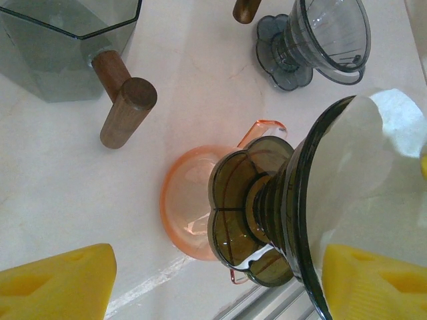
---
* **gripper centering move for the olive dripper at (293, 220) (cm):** 2.7 to the right, 1.2 up
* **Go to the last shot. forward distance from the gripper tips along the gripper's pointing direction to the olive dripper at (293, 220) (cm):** 0.5
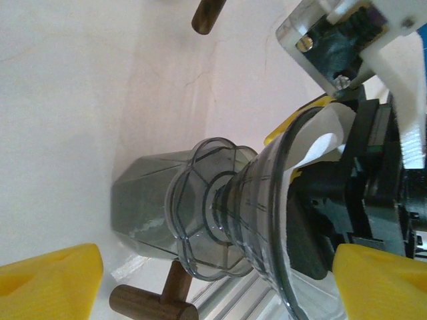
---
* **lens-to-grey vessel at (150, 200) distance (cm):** 17.7
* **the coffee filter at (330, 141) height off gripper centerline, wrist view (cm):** 2.6 up
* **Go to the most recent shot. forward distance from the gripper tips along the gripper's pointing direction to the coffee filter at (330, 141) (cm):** 4.7
